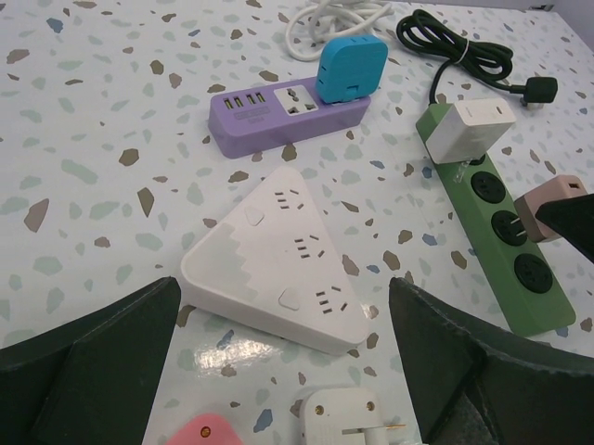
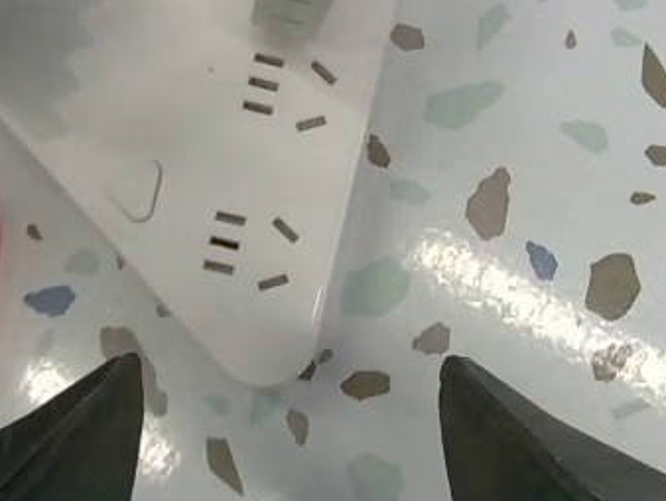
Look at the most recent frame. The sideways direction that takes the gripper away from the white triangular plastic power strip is right.
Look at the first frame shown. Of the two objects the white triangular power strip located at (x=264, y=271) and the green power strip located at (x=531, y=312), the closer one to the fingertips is the white triangular power strip.
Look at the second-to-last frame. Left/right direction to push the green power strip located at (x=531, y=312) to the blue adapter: left.
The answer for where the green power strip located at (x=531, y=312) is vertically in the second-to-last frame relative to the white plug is down.
